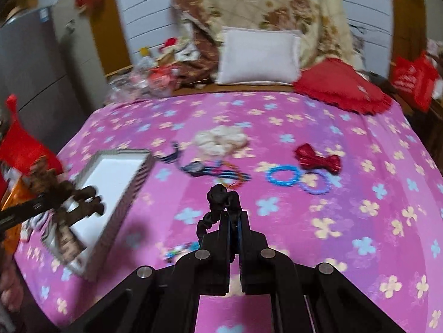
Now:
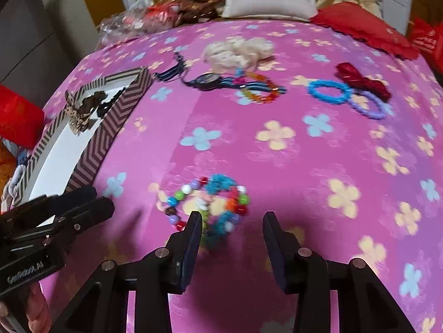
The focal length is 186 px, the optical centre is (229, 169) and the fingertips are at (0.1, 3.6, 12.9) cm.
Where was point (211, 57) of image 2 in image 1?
[198, 147]
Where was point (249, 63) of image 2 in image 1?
[227, 152]
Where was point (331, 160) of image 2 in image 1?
[271, 232]
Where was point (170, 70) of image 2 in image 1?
[168, 157]
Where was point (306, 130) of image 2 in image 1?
[257, 212]
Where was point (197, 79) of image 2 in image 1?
[187, 166]
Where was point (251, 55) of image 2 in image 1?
[227, 146]
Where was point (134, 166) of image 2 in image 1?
[145, 229]
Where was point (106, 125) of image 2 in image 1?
[124, 199]
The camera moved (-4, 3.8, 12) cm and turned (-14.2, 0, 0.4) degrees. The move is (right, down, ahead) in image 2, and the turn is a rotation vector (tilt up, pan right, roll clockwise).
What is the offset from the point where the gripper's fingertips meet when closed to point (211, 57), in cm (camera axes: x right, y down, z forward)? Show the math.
Match in image 1: (198, 147)
Lens distortion: too large to triangulate
Estimated depth ≈ 27.2 cm
Right of the camera ≈ -3.0 cm
Down from the camera ≈ -18.9 cm
From the fingertips = (right, down, depth) − fingertips = (-3.0, -18.9, 27.2) − (0.1, 3.6, 12.9) = (-3.1, -22.5, 14.3) cm
Would the fingertips close on that exact spot? no
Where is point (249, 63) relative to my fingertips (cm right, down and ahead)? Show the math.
Match in image 1: (227, 152)
Lens distortion: too large to triangulate
Estimated depth ≈ 27.0 cm
Right of the camera ≈ 3.4 cm
Down from the camera ≈ -17.4 cm
From the fingertips = (right, down, depth) − fingertips = (3.4, -17.4, 27.0) − (0.1, 3.6, 12.9) = (3.3, -21.0, 14.1) cm
Would the fingertips close on that exact spot? no
